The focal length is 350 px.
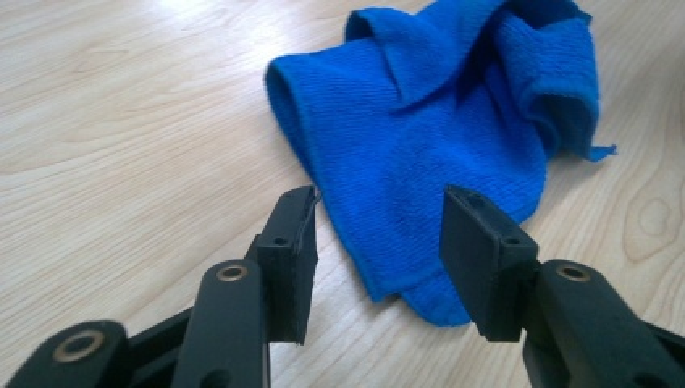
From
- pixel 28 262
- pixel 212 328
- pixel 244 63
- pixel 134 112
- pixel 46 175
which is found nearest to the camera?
pixel 212 328

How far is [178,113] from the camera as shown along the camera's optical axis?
189 mm

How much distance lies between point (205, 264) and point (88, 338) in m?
0.090

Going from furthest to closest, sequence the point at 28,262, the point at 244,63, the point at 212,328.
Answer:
the point at 244,63, the point at 28,262, the point at 212,328

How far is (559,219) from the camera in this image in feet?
0.538

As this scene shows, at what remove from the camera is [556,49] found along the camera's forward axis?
16.0cm

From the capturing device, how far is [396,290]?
135mm

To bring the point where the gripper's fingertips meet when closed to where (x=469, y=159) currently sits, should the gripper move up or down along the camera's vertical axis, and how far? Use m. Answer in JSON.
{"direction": "up", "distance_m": 0.024}

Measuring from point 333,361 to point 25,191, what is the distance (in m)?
0.157

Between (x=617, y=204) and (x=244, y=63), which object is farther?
(x=244, y=63)

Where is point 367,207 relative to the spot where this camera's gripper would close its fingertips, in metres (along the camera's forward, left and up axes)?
(0.039, -0.001, 0.002)

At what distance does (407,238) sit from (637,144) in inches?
6.07

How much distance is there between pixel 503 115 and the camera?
0.577ft

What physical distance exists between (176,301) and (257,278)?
0.085 m

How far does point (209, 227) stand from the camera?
15.3 centimetres

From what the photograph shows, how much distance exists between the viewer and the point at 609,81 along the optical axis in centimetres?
22.5

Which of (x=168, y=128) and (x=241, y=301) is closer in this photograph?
(x=241, y=301)

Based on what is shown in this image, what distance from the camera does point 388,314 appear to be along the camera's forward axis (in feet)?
0.446

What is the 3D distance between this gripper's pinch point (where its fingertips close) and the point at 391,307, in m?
0.045

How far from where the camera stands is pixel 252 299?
62mm

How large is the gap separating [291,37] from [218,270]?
0.202 meters

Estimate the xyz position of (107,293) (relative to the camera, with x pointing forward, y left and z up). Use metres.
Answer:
(0.135, 0.091, -0.038)

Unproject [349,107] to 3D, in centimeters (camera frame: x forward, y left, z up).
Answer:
(16.6, -0.3, 4.1)

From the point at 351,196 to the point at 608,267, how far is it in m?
0.116

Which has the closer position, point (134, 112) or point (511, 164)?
point (511, 164)

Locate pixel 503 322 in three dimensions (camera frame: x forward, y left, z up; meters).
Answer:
(0.075, -0.035, -0.028)

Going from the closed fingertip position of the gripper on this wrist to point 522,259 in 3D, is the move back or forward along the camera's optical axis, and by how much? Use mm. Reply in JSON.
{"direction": "back", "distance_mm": 43}
